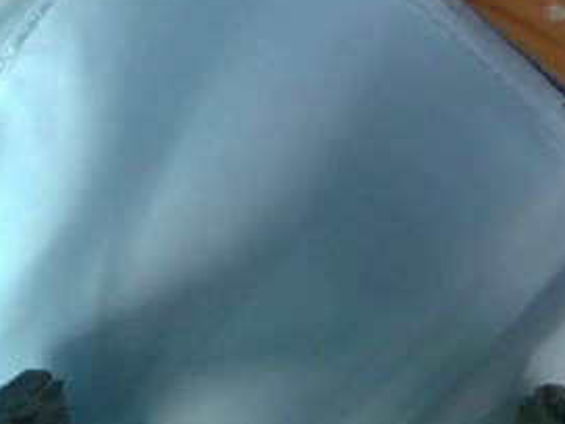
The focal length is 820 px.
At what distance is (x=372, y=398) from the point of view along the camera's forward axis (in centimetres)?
9.9

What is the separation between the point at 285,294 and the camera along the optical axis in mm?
97

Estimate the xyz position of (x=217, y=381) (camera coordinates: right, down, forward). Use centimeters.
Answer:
(-0.8, 2.0, 10.0)

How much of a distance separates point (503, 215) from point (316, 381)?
3.0 cm

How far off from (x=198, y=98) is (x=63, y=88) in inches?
0.62

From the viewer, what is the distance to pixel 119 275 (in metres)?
0.099

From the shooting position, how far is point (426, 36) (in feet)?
0.296

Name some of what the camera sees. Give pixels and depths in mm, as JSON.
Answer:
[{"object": "card holder", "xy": [250, 140], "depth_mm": 94}]

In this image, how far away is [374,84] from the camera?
0.091 metres

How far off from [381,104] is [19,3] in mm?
43

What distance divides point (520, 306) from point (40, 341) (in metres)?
0.058

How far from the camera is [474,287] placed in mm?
96

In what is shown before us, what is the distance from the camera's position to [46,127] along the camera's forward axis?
0.312 ft

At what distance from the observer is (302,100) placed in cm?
9.2

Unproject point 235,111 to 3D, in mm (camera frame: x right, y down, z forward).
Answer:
(-5, -12, 93)
